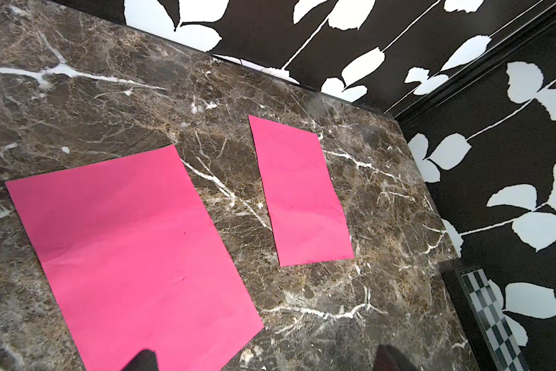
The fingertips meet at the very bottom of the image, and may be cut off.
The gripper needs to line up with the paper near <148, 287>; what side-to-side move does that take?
10.0cm left
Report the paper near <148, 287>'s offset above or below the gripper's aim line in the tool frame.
8.8cm down
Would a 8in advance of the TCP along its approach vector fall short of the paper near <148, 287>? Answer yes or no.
no
